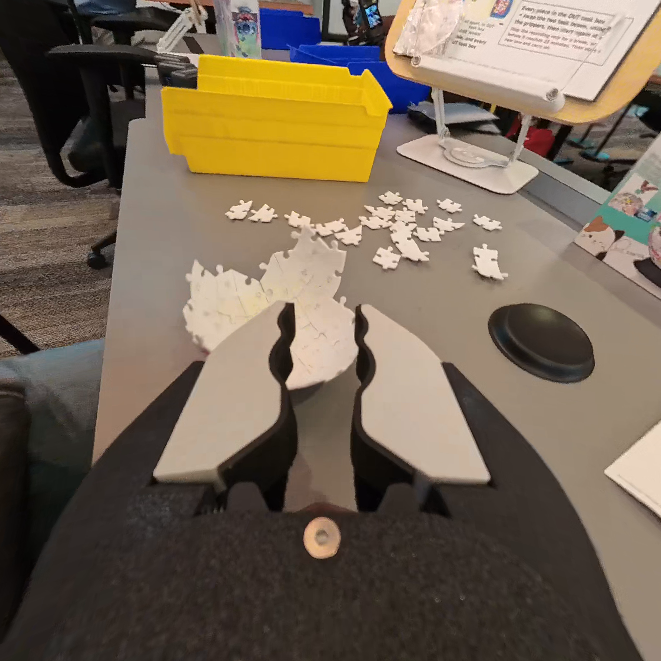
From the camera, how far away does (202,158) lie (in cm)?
41.7

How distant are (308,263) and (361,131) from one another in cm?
28.1

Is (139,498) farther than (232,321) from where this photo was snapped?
No

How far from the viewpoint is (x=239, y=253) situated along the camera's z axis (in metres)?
0.324

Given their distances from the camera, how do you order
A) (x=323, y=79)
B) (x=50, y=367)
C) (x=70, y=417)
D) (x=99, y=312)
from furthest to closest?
1. (x=99, y=312)
2. (x=323, y=79)
3. (x=50, y=367)
4. (x=70, y=417)

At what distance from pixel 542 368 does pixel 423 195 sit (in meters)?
0.316

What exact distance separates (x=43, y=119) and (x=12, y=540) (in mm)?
1093

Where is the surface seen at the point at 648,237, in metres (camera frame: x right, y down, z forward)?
(0.351, -0.103, 0.336)

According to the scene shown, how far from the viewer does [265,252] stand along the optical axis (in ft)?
1.083

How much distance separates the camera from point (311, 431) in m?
0.206

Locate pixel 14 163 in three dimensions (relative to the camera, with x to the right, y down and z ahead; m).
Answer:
(-1.895, -0.997, 1.759)

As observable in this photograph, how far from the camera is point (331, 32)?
3.406 metres

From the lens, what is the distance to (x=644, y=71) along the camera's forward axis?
1.117 feet

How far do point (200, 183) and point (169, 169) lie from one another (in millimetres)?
64

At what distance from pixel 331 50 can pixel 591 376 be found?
0.916m

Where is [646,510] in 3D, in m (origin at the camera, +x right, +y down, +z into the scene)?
(0.203, 0.115, 0.195)

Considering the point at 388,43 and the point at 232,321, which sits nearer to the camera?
the point at 232,321

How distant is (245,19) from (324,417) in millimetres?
1033

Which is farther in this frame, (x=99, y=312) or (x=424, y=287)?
(x=99, y=312)

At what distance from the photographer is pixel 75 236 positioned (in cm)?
137.4

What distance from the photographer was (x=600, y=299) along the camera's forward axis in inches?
12.99

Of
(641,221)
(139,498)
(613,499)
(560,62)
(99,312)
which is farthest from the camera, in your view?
(99,312)

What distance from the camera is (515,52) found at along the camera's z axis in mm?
391
